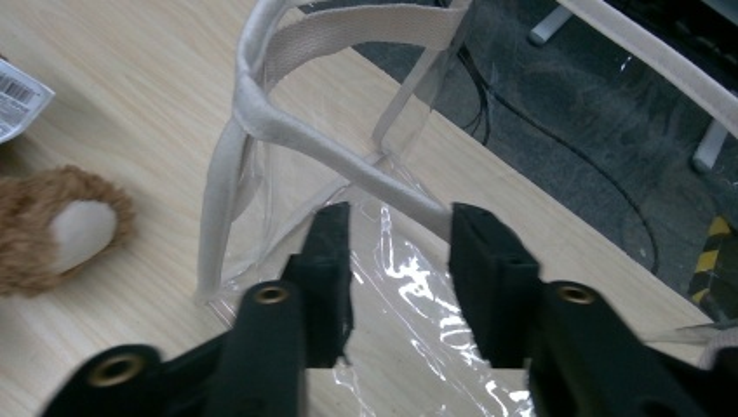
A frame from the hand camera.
farthest of the surface at (143, 132) and the surface at (657, 167)	the surface at (657, 167)
nearer item, the surface at (328, 176) vs the surface at (632, 30)	the surface at (632, 30)
the surface at (576, 320)/the surface at (470, 372) farther from lens	the surface at (470, 372)
